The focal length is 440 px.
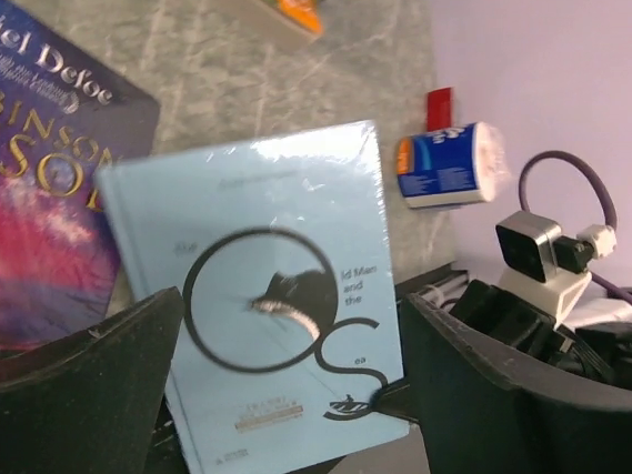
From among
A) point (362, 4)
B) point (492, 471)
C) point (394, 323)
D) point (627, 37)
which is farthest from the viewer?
point (627, 37)

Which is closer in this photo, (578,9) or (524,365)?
(524,365)

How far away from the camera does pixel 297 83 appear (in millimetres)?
415

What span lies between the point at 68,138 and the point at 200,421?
0.557 feet

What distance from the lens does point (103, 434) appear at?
0.094 metres

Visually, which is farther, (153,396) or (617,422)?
(153,396)

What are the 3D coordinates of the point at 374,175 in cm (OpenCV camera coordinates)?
(3.2, -3.4, 24.3)

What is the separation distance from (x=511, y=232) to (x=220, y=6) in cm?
27.5

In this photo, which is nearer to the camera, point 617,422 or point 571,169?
point 617,422

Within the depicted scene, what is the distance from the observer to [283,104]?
395 mm

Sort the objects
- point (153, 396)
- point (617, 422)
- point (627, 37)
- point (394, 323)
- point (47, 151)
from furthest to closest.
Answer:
point (627, 37) → point (394, 323) → point (47, 151) → point (153, 396) → point (617, 422)

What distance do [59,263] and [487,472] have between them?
0.670 ft

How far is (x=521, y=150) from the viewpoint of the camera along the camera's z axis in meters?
0.719

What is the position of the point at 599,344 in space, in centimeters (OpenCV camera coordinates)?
(23.0, 8.8, 35.3)

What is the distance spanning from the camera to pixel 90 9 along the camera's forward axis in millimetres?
252

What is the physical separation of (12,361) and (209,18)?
1.022ft

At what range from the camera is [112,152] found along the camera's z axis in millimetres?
235

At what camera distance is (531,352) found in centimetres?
27.6

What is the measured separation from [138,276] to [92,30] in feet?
0.494

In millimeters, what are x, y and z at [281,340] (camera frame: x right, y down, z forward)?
(-20, 60, 250)

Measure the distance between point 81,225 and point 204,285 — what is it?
6.9 cm

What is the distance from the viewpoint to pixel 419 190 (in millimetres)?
568

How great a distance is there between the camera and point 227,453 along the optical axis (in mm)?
256
